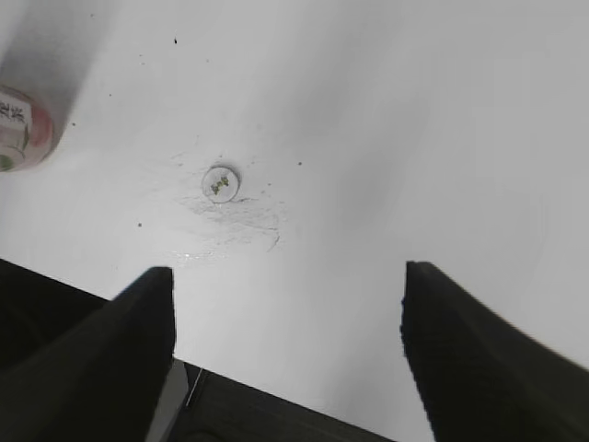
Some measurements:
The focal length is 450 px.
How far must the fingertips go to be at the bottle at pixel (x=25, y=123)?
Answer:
The fingertips are 27.5 cm from the bottle at pixel (x=25, y=123).
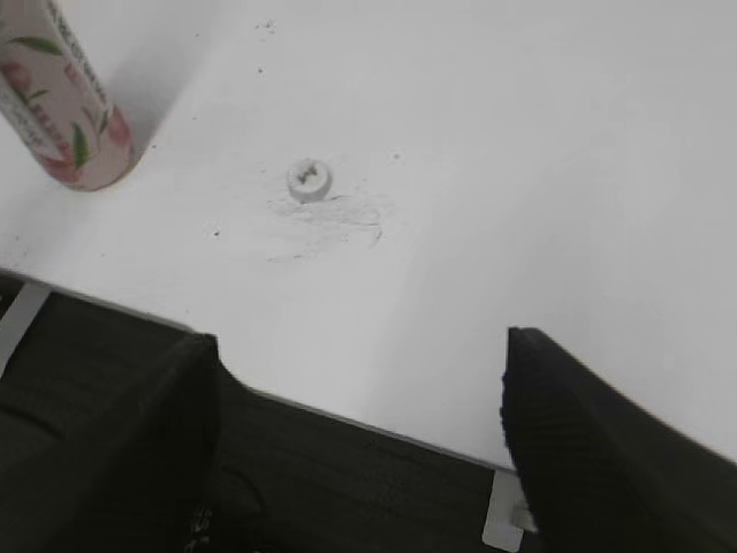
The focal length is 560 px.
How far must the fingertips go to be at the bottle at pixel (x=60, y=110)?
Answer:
The fingertips are 31.4 cm from the bottle at pixel (x=60, y=110).
